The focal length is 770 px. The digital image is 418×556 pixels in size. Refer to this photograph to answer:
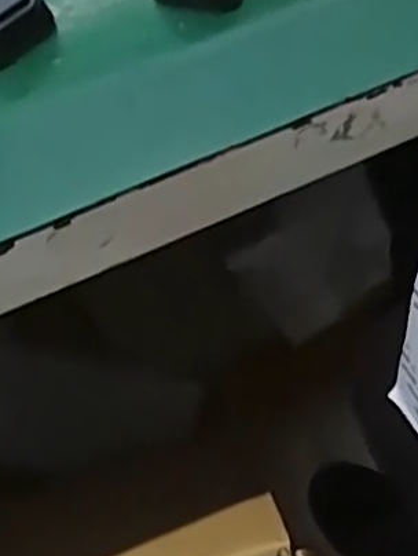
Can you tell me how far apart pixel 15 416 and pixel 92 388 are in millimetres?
106

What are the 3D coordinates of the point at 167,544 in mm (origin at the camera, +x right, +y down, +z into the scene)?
(-31, 194, 548)

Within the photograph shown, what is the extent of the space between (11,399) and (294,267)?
1.369ft

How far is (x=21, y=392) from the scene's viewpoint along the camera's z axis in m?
0.993

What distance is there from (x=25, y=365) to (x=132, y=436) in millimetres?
170

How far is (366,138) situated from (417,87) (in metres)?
0.032

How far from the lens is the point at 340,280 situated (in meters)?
1.082

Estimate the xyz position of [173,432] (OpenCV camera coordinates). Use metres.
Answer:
(-0.047, 0.208, 1.019)

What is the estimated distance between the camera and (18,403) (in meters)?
0.998

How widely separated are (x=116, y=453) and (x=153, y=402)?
0.091 metres

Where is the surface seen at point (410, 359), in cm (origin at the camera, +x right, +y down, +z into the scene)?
(10.7, 4.4, 40.1)

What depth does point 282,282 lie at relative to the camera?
1.099 m

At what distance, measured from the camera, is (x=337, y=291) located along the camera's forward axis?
1102mm

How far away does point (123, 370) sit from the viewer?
991 mm

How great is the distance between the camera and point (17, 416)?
1.000 meters

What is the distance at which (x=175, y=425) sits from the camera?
1.015 metres

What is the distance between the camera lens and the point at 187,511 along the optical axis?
3.322 ft
